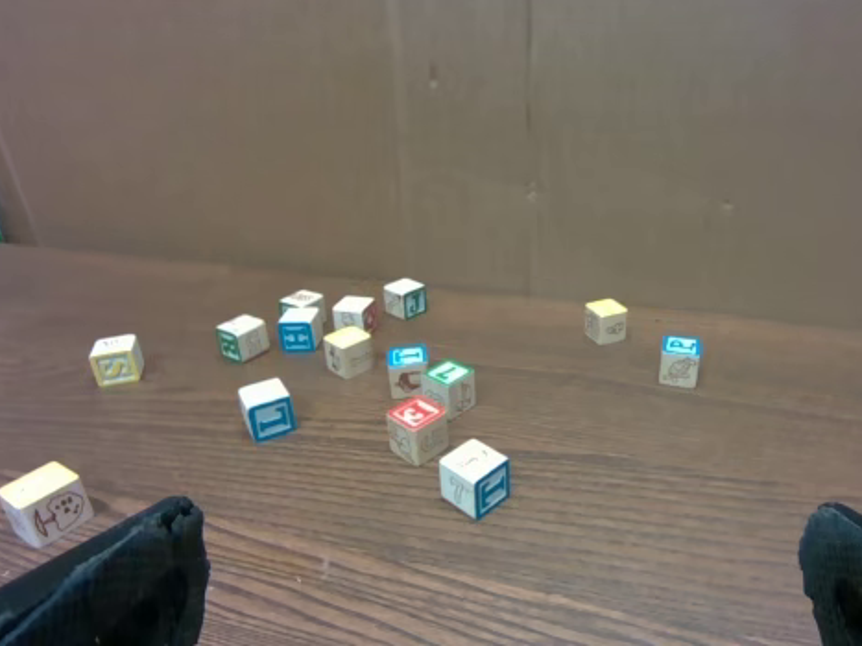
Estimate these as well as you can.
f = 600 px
gripper tip distance to the red-faced cube located at (418, 423): 31 centimeters
fingers to the pale cube located at (266, 403) forward along the gripper's pointing direction: 28 centimeters
the pale cube located at (266, 403) left/right of gripper: Left
